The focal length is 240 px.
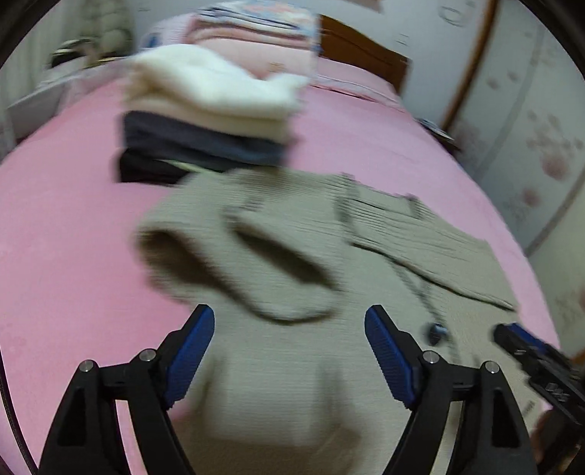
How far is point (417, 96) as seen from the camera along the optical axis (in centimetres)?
147.4

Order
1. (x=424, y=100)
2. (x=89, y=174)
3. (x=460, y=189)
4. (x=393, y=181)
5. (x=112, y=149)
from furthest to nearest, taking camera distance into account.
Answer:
(x=424, y=100) → (x=460, y=189) → (x=393, y=181) → (x=112, y=149) → (x=89, y=174)

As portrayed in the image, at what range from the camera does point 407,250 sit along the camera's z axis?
298 millimetres

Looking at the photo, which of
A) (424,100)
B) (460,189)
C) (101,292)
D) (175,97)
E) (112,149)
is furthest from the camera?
(424,100)

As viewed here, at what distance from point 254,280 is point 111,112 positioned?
0.687 m

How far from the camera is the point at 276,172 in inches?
11.75

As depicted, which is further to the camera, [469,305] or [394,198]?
[394,198]

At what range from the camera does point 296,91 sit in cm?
26.1

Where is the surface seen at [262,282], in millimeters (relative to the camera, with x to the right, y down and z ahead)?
(-24, 36, 186)

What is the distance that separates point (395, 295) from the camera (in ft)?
0.774

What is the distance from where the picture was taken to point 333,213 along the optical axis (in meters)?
0.309

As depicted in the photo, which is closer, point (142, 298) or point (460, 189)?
point (142, 298)

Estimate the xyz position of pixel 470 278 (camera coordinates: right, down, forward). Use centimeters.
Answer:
(28.2, 6.0, 29.2)

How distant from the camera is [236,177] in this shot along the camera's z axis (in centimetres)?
28.1

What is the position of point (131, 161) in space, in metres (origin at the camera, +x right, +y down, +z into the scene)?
(-0.228, -0.111, 0.267)

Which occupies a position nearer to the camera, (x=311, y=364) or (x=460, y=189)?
(x=311, y=364)

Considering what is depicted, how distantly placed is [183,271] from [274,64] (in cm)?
109.1

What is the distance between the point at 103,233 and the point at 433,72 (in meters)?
2.208

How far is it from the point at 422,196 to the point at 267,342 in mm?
453

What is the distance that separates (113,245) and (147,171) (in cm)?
12.6

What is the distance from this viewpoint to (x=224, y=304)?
175 mm

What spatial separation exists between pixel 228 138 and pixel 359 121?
645mm

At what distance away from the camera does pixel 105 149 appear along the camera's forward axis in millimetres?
326
